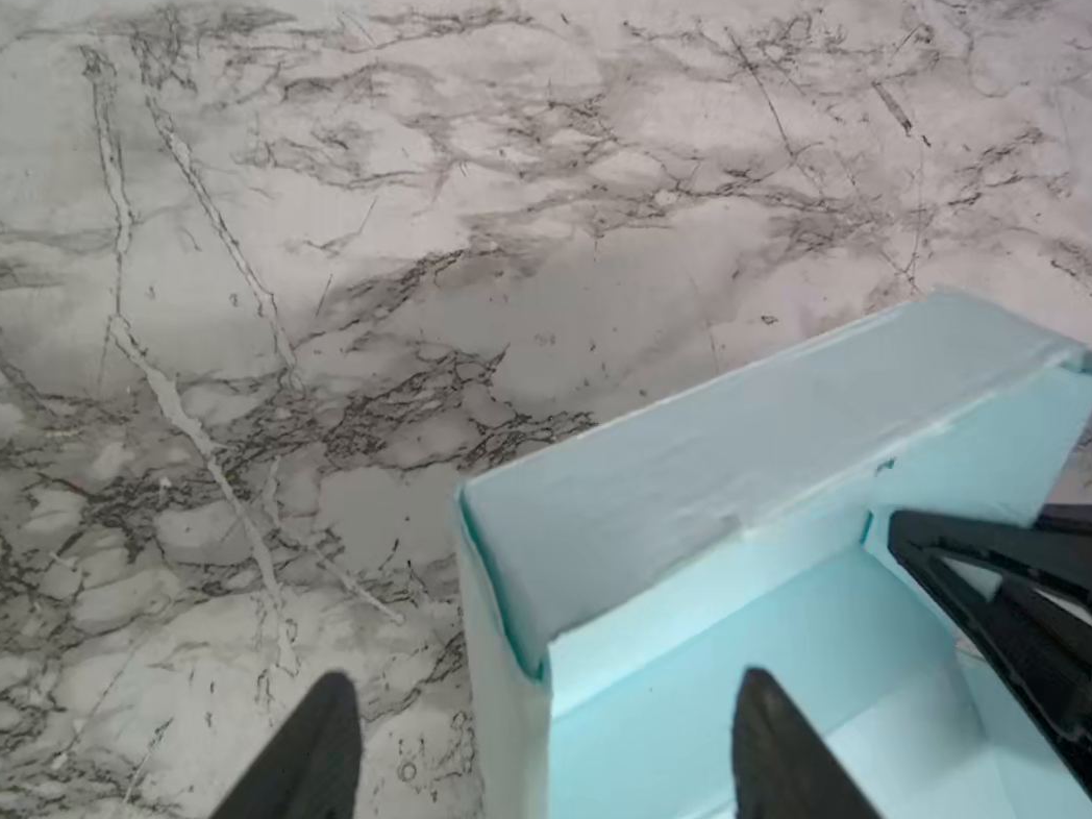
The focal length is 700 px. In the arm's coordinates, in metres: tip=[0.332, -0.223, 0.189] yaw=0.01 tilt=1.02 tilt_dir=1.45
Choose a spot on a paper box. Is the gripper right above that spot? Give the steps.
Paper box: at (673, 551)
Going straight down, the gripper lands at: (499, 726)
Offset right in the image: about 0.029 m
Offset up in the image: about 0.025 m
Image right, in the arm's axes = (cos(yaw), sin(yaw)) = (cos(0.01), sin(0.01)) = (1.000, 0.010)
Image up, in the arm's axes = (-sin(yaw), cos(yaw)) = (-0.010, 1.000)
Move = offset right * image right + offset up * image up = 0.029 * (1.000, 0.010) + 0.025 * (-0.010, 1.000) = (0.029, 0.025) m
Goal = tip + move = (0.332, -0.223) + (0.029, 0.025) = (0.361, -0.198) m
Distance to move = sqrt(0.029^2 + 0.025^2) = 0.038 m
Lined up (within 0.02 m)? 0.038 >= 0.02, so no
